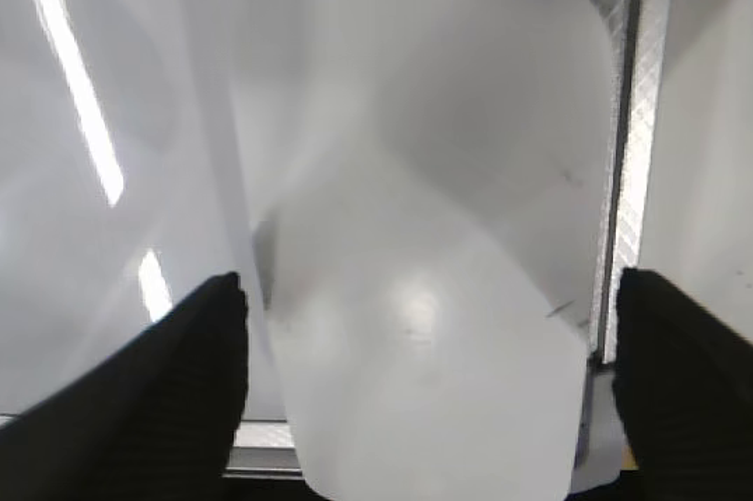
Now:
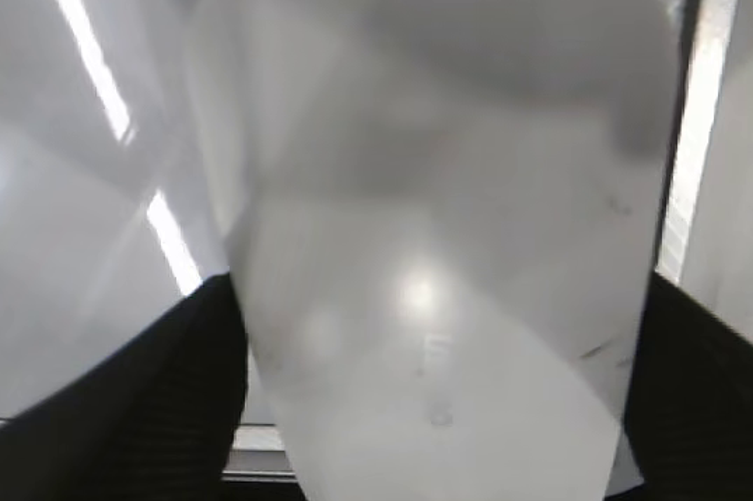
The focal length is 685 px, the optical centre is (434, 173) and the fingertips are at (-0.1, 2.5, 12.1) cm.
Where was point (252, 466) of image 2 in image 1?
[254, 463]
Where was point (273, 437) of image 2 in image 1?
[274, 434]
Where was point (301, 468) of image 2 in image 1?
[302, 445]
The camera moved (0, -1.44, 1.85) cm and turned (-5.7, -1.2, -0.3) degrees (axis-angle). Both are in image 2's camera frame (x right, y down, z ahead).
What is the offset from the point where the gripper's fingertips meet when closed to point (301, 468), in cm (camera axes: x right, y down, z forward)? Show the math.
In image 1: (302, 445)
Lens distortion: small
Without the rotation = (302, 445) rotated by (5.7, 1.2, 0.3) degrees = (320, 367)
Disparity in y = 367 - 468 = -101 px
Pixels from centre = 367 - 173 = 194 px
Depth = (focal length · move down - pixels from centre · move ahead) / disparity = (685 · (-1.44) - 194 · 1.85) / (-101) = (-986.4 - 358.9) / (-101) = -1345.3 / (-101) = 13.3 cm
Right of the camera = (x - centre x) · depth / focal length = (301 - 434) · 13.3 / 685 = -2.6 cm
Down from the camera = (y - centre y) · depth / focal length = (468 - 173) · 13.3 / 685 = 5.7 cm
From the fingertips = (right, down, depth) - fingertips = (-2.6, 5.7, 13.3) - (-0.1, 2.5, 12.1) = (-2.5, 3.2, 1.2) cm
If I closed now, would that point be between the fingertips? no
